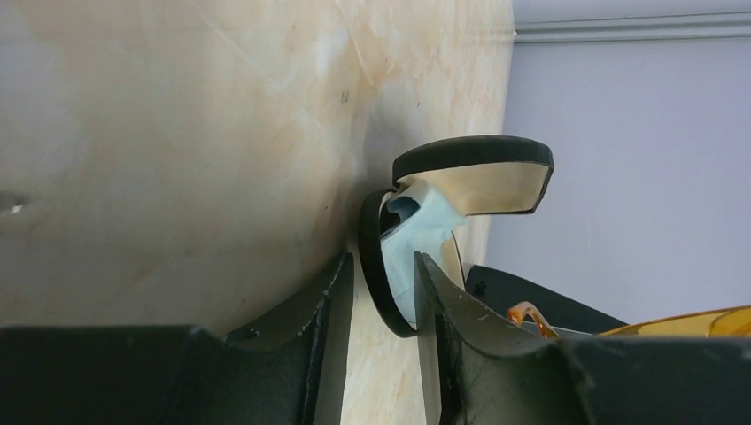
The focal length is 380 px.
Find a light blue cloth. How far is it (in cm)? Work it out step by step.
Location: (429, 216)
Edge pixels: (389, 287), (438, 189)
Apparent span = √((438 − 389)² + (287 − 189)²) = 110 px
Physical span ≈ 4.5 cm
Distance from the camera = focal length × physical span / apparent span = 380 × 4.5 / 110 = 15.5 cm
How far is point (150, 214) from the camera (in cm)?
7.3
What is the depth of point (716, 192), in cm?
58.3
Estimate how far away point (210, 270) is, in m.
0.089
